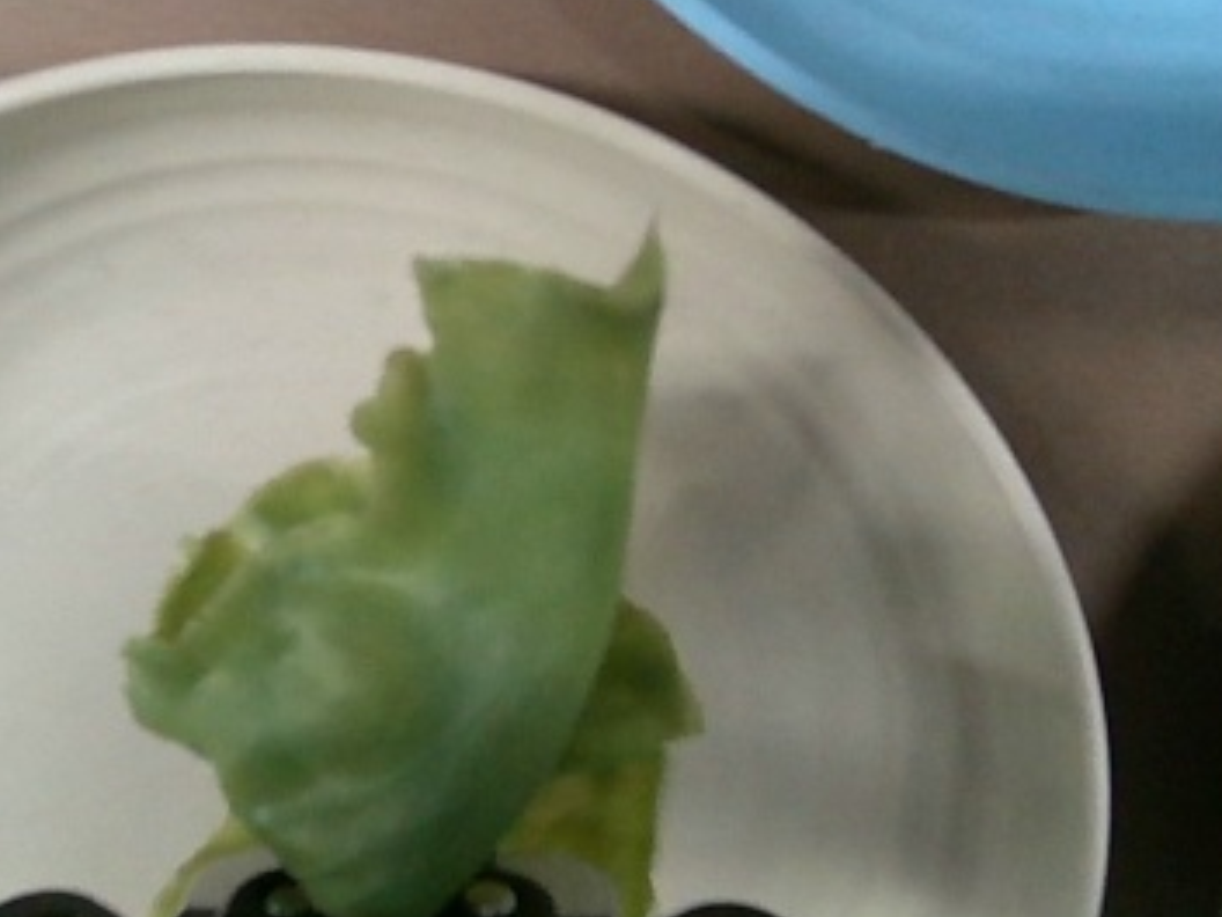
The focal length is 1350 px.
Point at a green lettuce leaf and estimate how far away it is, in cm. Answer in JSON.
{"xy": [383, 644], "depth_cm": 11.2}
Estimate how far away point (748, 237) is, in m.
0.152
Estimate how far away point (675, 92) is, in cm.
16.7
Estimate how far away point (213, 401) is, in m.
0.172
